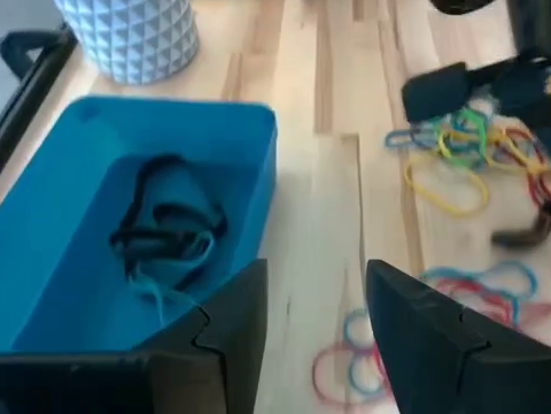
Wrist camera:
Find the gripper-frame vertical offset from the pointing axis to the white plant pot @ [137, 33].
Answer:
96 millimeters up.
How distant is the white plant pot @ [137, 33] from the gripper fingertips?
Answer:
Approximately 366 millimeters.
